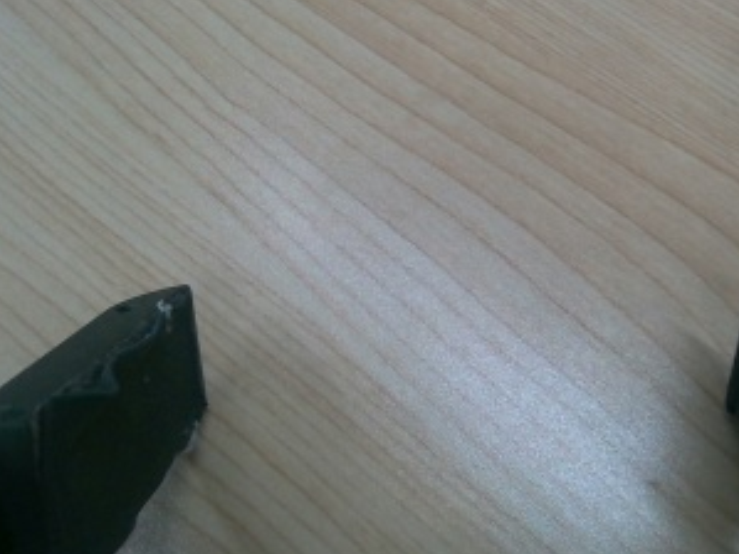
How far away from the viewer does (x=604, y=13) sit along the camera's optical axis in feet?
0.458

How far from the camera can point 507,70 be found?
13.3cm

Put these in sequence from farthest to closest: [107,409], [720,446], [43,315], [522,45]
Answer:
1. [522,45]
2. [43,315]
3. [720,446]
4. [107,409]

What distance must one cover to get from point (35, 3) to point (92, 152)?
2.33 inches

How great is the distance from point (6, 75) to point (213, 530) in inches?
5.00

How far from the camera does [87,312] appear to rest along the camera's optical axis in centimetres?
11.5

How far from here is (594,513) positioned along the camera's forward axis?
0.090 metres

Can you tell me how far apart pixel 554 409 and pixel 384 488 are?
34 millimetres

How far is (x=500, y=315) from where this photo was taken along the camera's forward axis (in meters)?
0.106

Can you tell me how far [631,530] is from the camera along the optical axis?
0.088 m

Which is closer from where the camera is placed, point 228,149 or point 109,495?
point 109,495

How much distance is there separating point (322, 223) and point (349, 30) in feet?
0.195

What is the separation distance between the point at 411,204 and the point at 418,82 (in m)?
0.036

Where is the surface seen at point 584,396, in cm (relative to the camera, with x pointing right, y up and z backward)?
(4.1, -2.3, -9.8)

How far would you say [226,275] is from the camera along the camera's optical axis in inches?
4.54

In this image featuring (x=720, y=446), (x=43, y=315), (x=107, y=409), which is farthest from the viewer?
(x=43, y=315)

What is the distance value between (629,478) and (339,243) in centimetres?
7.2

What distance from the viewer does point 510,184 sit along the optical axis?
0.119m

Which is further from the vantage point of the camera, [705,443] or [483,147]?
[483,147]

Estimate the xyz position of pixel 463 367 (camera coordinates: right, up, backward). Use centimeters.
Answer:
(1.8, -1.7, -10.3)

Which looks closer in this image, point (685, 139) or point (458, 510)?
point (458, 510)

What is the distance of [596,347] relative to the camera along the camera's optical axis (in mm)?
102

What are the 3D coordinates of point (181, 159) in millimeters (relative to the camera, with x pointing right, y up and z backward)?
(-44, 28, -130)
